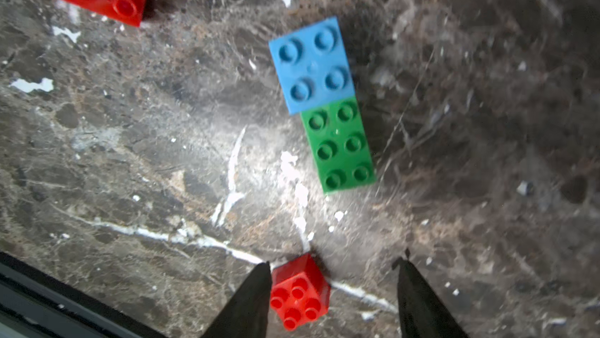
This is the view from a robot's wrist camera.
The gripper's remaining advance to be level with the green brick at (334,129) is 5.6 cm.
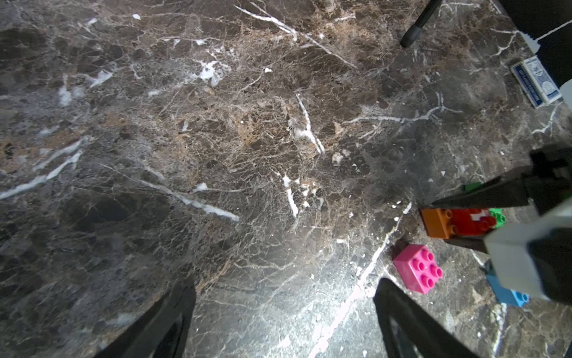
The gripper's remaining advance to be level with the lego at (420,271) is 7.3 cm.
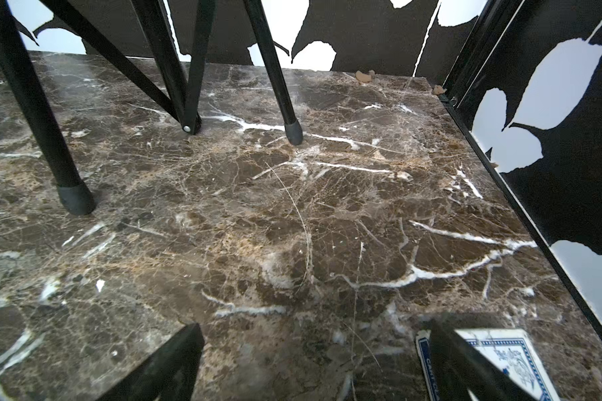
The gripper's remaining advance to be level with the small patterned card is 3.0 cm.
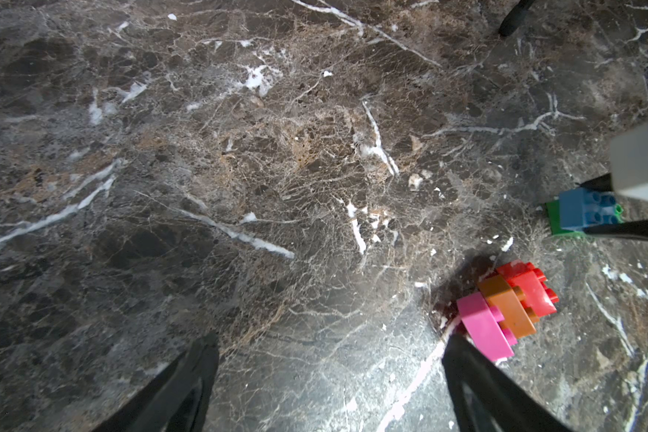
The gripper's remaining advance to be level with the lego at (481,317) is 6.0 cm.
